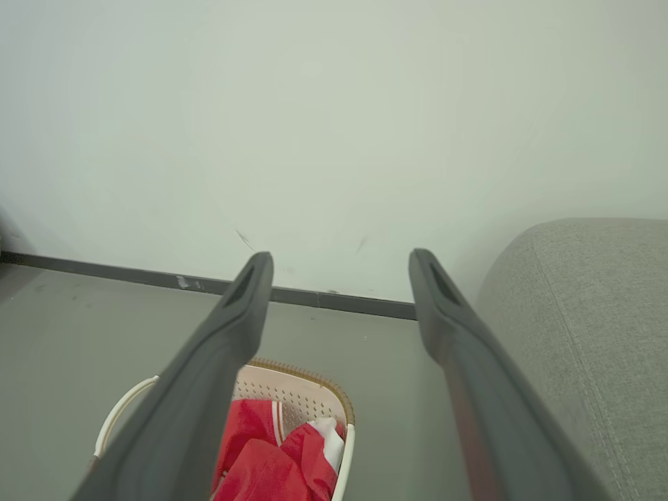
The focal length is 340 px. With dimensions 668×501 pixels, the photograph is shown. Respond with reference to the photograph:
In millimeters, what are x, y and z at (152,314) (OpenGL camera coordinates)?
(-421, -149, -778)

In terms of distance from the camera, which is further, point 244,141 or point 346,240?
point 346,240

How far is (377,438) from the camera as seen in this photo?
54.0 centimetres

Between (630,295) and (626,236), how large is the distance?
10.2 centimetres

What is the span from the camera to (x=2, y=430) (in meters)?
0.55

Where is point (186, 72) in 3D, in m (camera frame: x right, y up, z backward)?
(-0.237, 0.286, -0.535)

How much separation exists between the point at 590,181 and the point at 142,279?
0.95m

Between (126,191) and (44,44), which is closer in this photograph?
(44,44)

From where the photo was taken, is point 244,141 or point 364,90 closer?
point 364,90

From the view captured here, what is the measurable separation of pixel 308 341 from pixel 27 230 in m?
0.83

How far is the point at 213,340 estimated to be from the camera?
7.6cm

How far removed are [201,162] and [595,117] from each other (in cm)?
61.1

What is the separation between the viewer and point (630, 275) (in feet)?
1.00

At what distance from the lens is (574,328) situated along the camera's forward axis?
28.8cm

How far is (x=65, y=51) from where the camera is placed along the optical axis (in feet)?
1.84

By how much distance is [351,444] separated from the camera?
0.37m

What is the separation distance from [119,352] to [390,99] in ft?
2.32

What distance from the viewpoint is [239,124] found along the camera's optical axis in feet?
1.86

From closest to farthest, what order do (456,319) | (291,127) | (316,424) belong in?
(456,319)
(316,424)
(291,127)

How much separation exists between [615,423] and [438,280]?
0.23m

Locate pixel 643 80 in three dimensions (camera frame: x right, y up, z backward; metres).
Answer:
(0.373, 0.205, -0.407)

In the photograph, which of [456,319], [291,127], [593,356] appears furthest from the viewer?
[291,127]

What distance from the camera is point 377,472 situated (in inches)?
19.61
